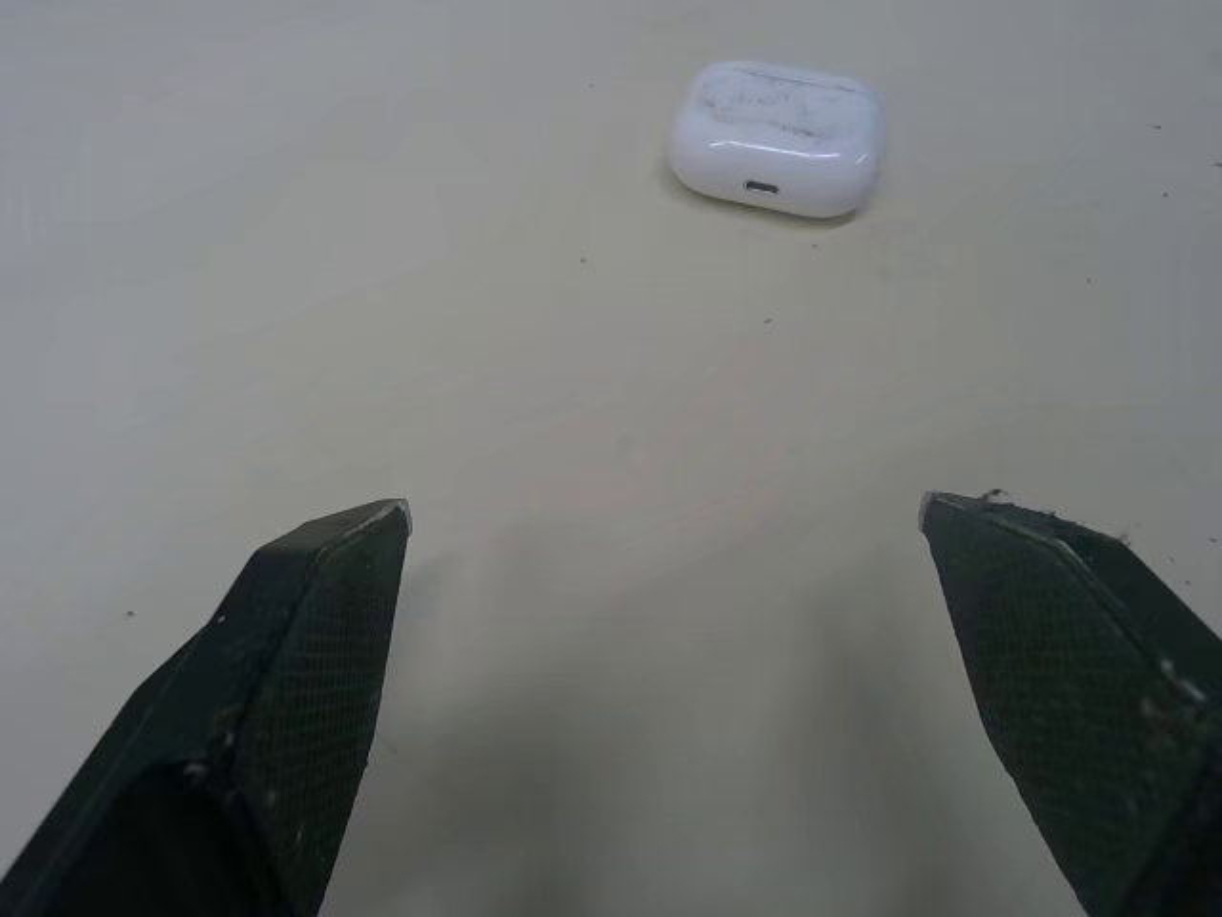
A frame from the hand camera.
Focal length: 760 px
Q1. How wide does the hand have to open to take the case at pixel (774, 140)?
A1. 4.6 cm or so.

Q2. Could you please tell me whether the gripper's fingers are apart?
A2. Yes, the two fingers are apart.

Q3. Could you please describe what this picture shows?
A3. A scuffed white earbud case with a charging port lies on a pale surface speckled with small dark bits, with two dark, textured gripper fingers open in the foreground.

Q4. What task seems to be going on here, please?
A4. Possibly reaching for an earbud case

